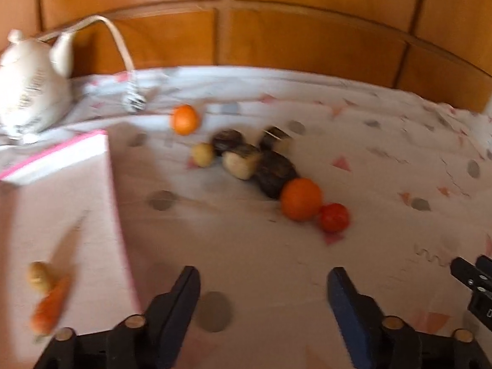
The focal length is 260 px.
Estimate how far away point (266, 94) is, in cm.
41.7
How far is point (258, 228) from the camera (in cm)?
23.2
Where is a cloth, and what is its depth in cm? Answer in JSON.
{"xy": [390, 171], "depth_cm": 32.4}
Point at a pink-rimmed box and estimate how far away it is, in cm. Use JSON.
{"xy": [113, 205], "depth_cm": 20.6}
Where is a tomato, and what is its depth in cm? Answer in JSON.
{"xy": [335, 217], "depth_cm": 22.7}
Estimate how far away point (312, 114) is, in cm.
37.2
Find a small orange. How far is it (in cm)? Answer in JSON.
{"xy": [184, 119], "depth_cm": 29.3}
